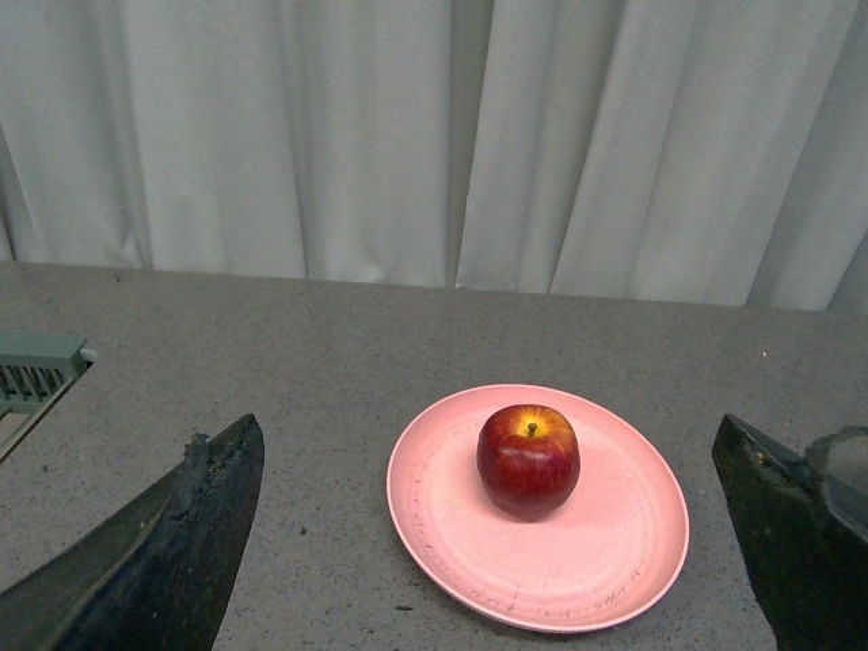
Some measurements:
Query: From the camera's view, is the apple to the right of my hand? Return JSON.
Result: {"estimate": true}
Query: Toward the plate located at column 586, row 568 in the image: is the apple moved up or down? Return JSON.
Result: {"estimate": "down"}
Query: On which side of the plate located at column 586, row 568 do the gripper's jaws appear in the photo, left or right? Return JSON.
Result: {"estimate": "left"}
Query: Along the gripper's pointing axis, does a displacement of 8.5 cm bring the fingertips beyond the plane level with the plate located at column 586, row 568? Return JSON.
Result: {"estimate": false}
